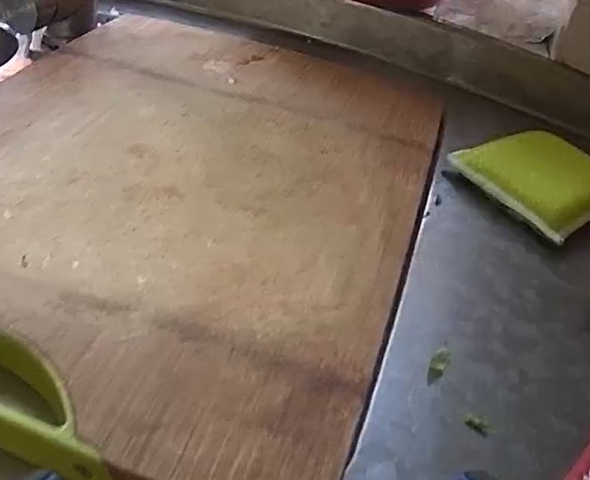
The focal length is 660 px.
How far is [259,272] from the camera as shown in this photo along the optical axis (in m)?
0.276

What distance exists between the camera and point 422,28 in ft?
1.737

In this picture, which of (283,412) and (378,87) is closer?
(283,412)

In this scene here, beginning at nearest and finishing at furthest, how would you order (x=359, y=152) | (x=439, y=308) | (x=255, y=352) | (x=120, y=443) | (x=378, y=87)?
1. (x=120, y=443)
2. (x=255, y=352)
3. (x=439, y=308)
4. (x=359, y=152)
5. (x=378, y=87)

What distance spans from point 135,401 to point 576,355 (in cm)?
21.2

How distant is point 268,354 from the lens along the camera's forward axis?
23.9 cm

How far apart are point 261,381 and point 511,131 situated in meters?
0.351

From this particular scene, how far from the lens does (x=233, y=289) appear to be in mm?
264

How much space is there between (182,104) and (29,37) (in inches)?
8.51

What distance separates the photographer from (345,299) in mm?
273

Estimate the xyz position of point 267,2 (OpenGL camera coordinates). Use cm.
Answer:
(-2.1, 20.6, -54.9)

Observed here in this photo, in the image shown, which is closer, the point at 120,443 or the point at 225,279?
the point at 120,443

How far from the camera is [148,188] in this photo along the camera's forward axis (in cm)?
31.2

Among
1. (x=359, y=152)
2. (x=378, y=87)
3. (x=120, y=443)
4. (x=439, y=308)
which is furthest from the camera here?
(x=378, y=87)

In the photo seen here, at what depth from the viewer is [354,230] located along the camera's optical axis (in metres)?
0.314

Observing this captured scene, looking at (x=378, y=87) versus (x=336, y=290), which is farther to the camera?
(x=378, y=87)

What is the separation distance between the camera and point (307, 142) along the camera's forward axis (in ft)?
1.249

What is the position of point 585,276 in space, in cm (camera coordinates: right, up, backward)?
(16.7, -1.8, -35.7)

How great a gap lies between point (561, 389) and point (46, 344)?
0.723 ft

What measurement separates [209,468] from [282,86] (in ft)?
0.993

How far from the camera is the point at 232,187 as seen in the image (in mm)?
326

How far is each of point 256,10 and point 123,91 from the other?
0.208 metres

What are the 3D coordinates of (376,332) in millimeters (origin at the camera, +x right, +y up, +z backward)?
(32, -36, -259)
